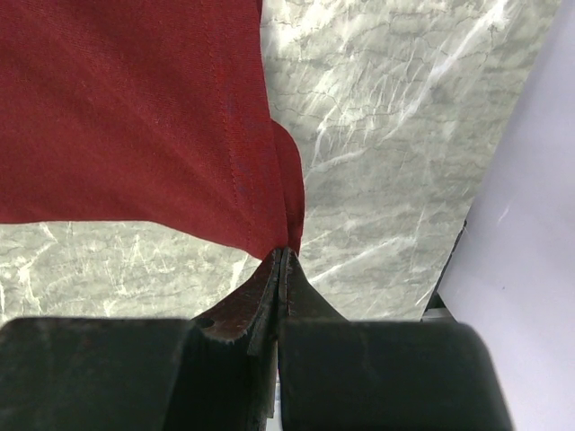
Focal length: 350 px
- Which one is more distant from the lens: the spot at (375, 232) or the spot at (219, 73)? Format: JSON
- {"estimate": "spot at (375, 232)"}
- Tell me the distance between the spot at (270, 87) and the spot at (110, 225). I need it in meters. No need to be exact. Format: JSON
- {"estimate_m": 0.11}
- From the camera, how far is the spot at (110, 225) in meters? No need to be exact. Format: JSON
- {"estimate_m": 0.18}
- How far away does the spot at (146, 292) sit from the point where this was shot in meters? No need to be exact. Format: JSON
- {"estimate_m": 0.21}
